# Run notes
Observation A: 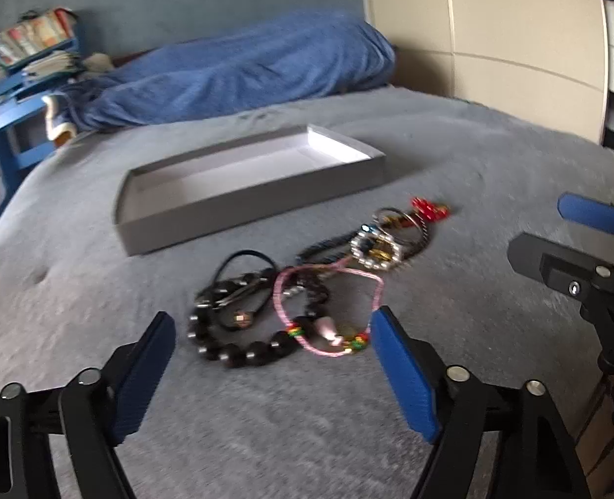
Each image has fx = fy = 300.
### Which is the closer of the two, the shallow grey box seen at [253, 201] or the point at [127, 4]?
the shallow grey box seen at [253, 201]

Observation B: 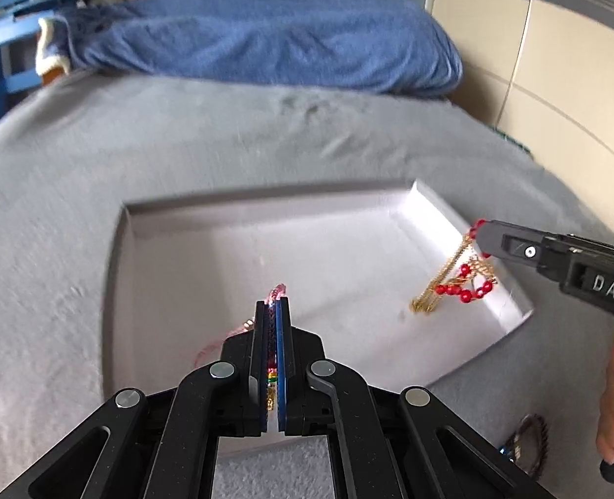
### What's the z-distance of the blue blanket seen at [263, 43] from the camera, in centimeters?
70.6 centimetres

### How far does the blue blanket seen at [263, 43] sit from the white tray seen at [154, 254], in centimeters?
76.3 centimetres

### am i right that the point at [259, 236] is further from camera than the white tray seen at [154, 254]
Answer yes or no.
yes

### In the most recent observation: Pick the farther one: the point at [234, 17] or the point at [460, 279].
the point at [234, 17]

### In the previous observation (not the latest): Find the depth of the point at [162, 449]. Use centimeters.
11.3 centimetres

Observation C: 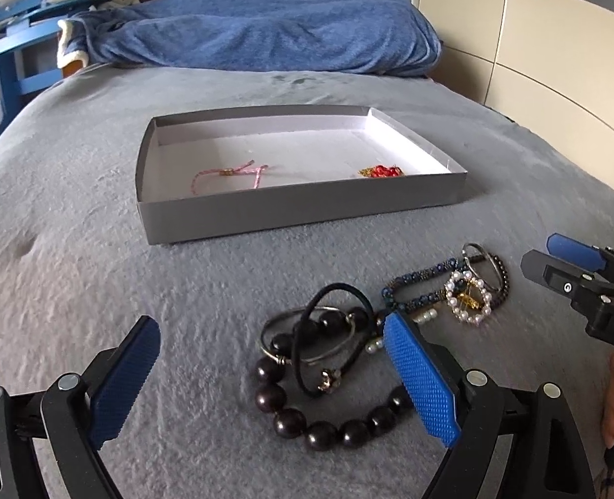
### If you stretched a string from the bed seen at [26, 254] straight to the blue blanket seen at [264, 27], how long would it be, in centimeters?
97.0 centimetres

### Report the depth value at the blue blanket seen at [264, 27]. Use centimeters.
79.2 centimetres

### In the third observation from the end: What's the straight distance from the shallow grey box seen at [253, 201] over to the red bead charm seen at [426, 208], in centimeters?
16.4 centimetres

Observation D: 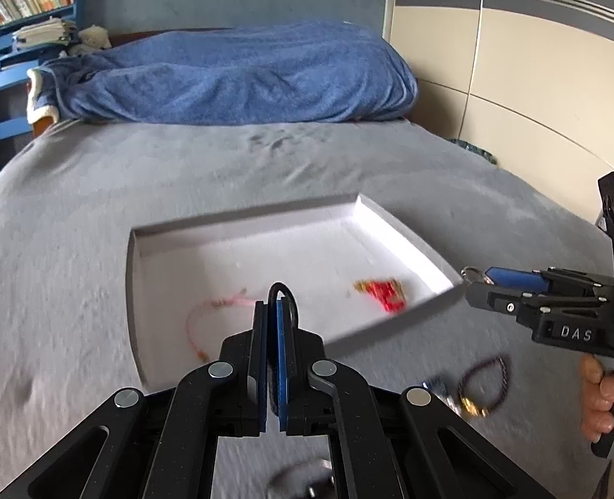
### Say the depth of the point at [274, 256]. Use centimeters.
32.5 centimetres

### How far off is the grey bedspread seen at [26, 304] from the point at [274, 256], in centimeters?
27.4 centimetres

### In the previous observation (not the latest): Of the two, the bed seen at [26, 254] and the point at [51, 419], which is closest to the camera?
the point at [51, 419]

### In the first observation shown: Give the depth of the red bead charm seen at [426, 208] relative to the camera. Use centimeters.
27.3 centimetres

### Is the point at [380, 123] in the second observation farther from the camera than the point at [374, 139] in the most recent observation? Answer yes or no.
no

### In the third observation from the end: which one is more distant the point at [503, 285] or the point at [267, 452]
the point at [503, 285]

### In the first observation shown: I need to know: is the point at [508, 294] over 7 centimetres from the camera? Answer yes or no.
yes

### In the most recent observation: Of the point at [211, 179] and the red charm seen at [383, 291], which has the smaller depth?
the red charm seen at [383, 291]

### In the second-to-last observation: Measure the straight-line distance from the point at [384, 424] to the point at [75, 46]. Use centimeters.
112.3 centimetres

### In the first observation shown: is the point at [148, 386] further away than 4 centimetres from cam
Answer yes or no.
yes

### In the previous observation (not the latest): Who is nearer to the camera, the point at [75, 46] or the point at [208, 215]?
the point at [208, 215]

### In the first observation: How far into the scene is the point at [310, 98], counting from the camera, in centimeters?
99.9 centimetres

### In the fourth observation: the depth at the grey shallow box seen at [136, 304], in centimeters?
21.6 centimetres

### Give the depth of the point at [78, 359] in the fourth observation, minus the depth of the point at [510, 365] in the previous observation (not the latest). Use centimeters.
3.4 centimetres

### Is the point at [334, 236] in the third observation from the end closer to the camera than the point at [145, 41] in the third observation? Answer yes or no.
yes

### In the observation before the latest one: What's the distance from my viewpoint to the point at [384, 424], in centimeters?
11.7 centimetres

